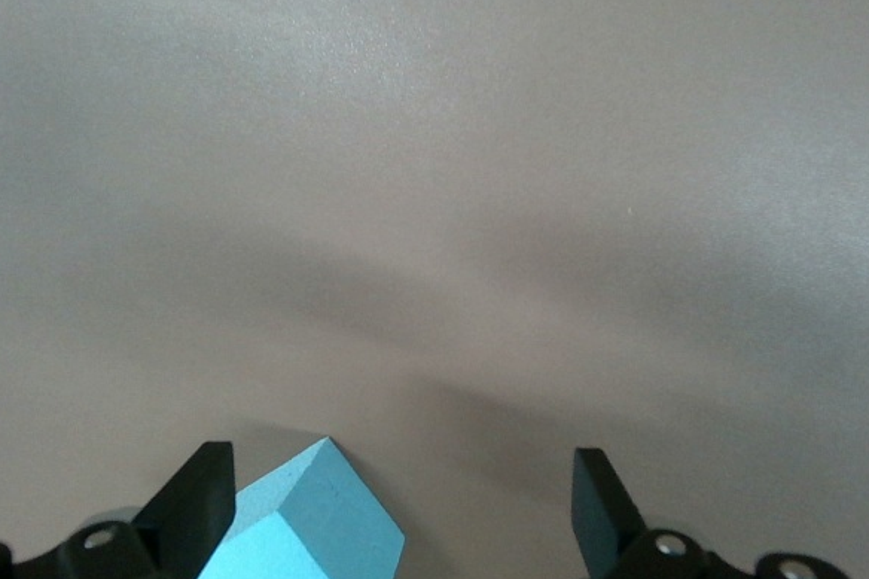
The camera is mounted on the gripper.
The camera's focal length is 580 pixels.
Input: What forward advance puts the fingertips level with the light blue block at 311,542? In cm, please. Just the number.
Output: 4.6
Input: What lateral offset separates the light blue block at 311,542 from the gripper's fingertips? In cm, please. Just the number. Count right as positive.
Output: -3.8
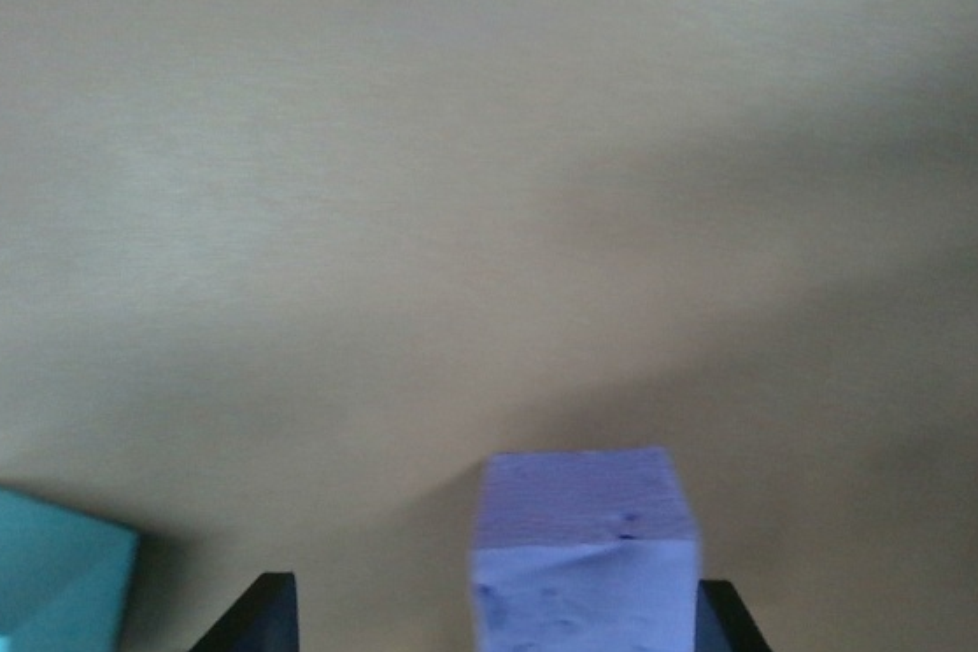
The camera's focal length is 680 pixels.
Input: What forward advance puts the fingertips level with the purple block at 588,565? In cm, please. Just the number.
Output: 1.2
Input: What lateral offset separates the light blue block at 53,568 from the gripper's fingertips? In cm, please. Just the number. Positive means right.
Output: -14.3
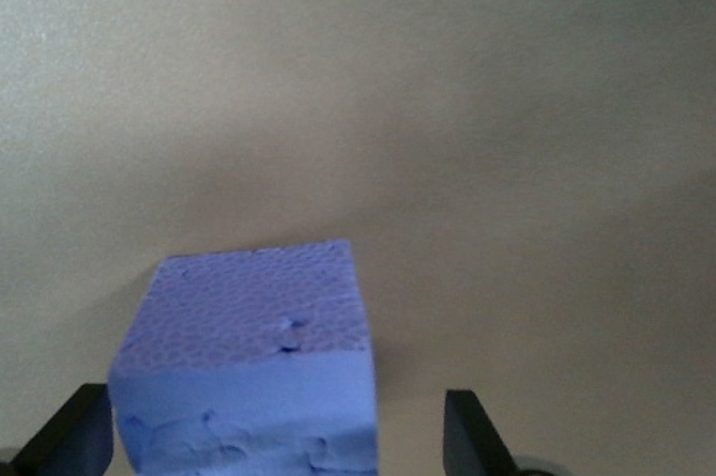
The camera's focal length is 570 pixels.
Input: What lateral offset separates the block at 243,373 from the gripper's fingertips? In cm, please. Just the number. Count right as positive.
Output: -0.5
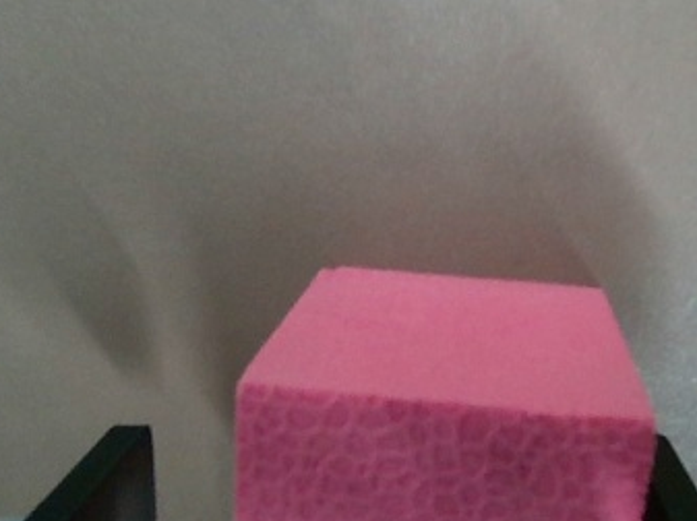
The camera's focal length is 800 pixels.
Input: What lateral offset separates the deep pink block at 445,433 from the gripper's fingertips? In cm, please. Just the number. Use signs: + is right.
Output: +1.1
